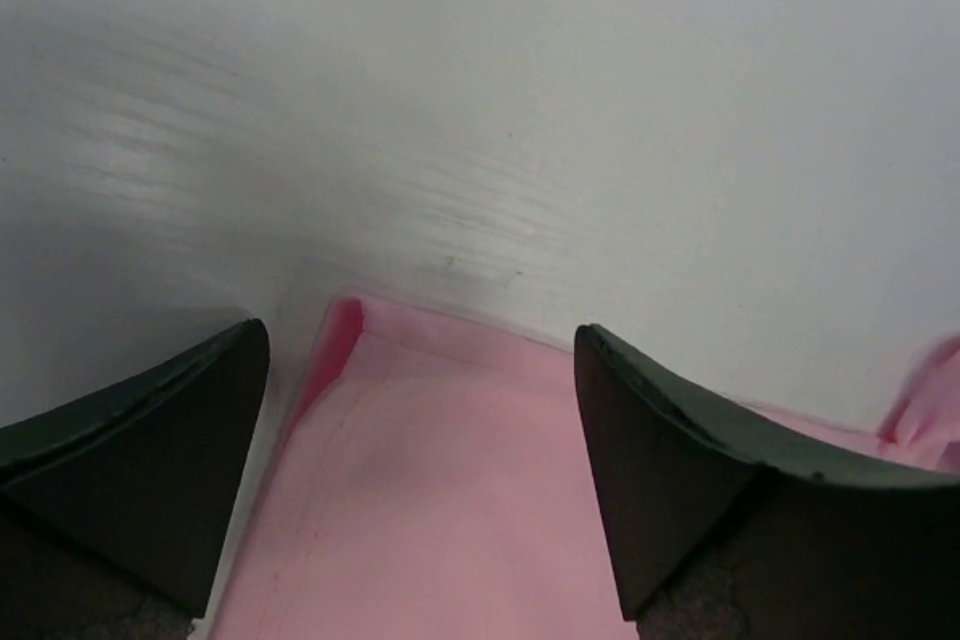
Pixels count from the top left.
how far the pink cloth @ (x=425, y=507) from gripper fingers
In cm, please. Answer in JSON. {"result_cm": 7.2}
